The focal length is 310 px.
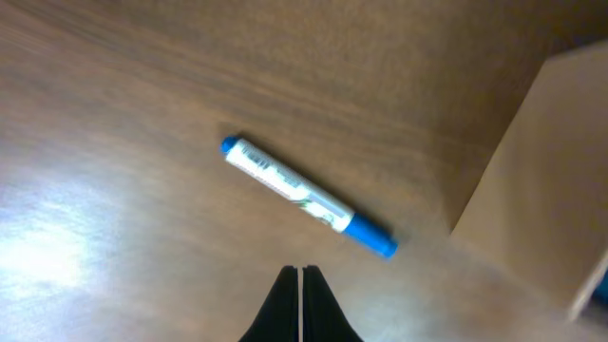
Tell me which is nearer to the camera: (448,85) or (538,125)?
(538,125)

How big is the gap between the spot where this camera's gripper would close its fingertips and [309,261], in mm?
138

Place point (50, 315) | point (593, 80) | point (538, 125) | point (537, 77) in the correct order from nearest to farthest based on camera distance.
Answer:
1. point (593, 80)
2. point (538, 125)
3. point (537, 77)
4. point (50, 315)

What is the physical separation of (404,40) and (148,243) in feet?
0.770

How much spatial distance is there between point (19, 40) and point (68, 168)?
94 millimetres

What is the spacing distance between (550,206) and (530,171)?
0.030 metres

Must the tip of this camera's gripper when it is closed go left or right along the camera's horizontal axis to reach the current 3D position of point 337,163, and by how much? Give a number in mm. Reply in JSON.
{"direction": "right", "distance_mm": 24}

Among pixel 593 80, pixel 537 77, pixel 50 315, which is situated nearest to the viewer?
pixel 593 80

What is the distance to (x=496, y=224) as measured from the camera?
0.604ft

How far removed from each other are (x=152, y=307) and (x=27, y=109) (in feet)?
0.565

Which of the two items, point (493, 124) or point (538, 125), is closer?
point (538, 125)

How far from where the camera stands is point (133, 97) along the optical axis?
0.218 m

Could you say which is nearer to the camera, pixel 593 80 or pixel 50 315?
pixel 593 80

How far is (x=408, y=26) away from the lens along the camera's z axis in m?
0.206

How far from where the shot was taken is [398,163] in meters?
0.218

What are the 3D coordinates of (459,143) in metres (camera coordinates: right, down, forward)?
(0.108, -0.019, 0.215)

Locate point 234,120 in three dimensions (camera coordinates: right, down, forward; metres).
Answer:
(-0.050, -0.036, 0.218)

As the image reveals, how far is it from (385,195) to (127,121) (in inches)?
7.56

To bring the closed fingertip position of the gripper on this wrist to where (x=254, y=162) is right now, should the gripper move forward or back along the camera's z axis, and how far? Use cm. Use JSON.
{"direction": "forward", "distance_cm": 10.9}

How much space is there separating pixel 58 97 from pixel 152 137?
7.3 centimetres

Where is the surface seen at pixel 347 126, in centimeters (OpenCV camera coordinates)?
(2.9, -3.1, 21.6)

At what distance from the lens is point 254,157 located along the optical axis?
0.673 ft

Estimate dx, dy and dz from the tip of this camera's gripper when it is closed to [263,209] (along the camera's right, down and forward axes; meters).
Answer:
(-0.029, -0.006, 0.130)

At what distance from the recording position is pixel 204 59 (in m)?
0.213

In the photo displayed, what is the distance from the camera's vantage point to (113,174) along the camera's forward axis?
22.5 cm

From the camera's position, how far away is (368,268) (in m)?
0.228

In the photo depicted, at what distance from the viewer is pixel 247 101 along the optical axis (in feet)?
0.708
